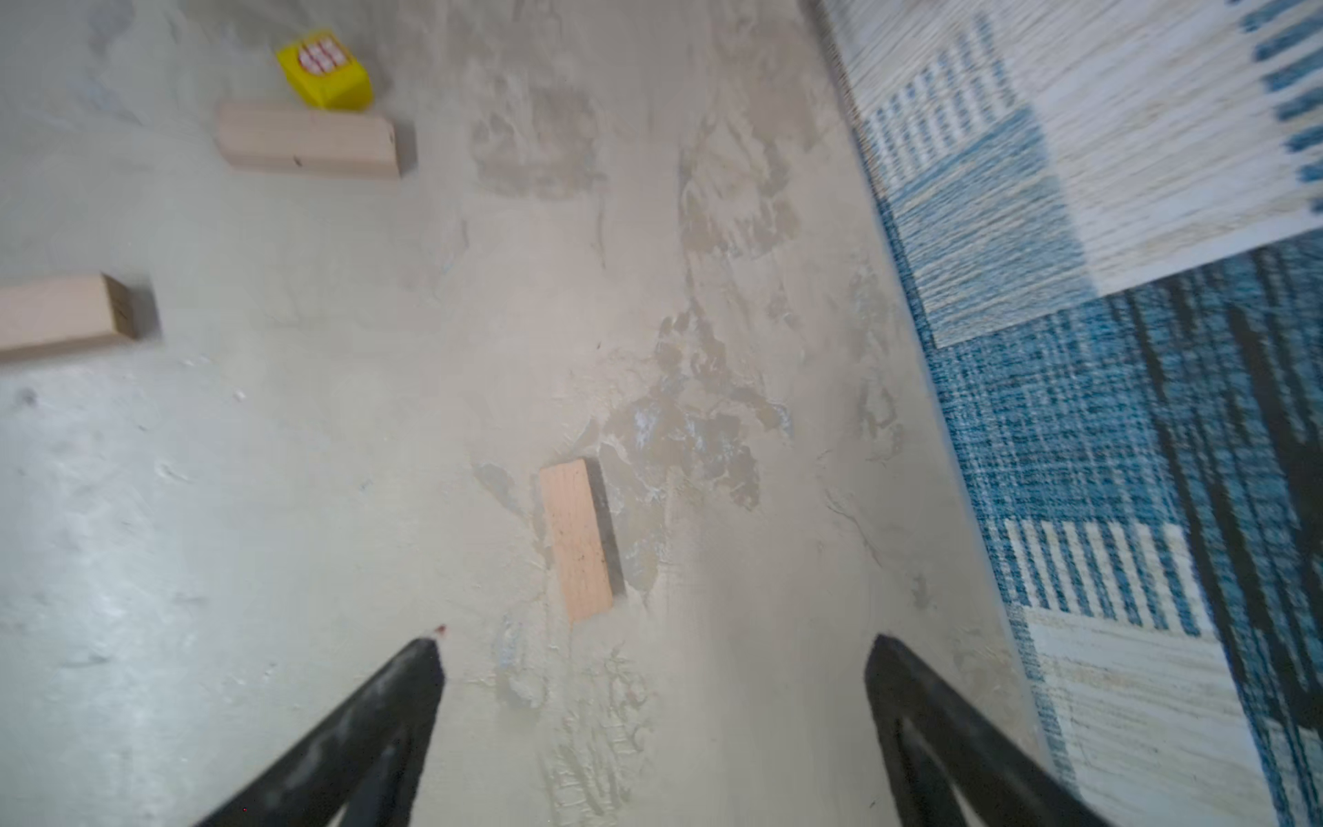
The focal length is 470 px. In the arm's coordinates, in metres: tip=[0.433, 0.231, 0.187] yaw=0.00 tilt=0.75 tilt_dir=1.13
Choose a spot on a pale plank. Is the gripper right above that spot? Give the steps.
Pale plank: pixel (577, 538)
Where the gripper would land: (530, 569)
Gap right in the picture ≈ 0.021 m
Gap up in the picture ≈ 0.016 m
Picture right, in the arm's axes = (cos(yaw), sin(yaw)) = (cos(0.00), sin(0.00)) = (1.000, 0.000)
Picture up, in the arm's axes = (-sin(yaw), cos(yaw)) = (0.000, 1.000)
Move = gap right · picture right + gap up · picture up = 0.021 · (1.000, 0.000) + 0.016 · (0.000, 1.000) = (0.021, 0.016) m
Target = tip + move = (0.433, 0.231) + (0.021, 0.016) = (0.454, 0.247) m
Length of the move = √(0.021² + 0.016²) = 0.026 m
Lined up (within 0.02 m)? 0.026 ≥ 0.02, so no
